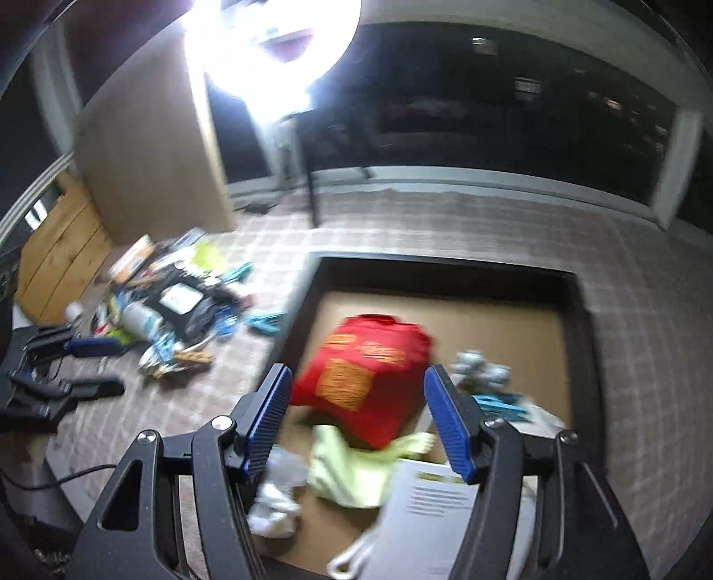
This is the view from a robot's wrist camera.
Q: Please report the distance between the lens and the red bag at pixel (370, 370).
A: ~8.7 in.
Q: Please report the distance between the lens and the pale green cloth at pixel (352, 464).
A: ~7.8 in.
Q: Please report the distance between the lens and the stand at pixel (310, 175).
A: ~15.6 in.
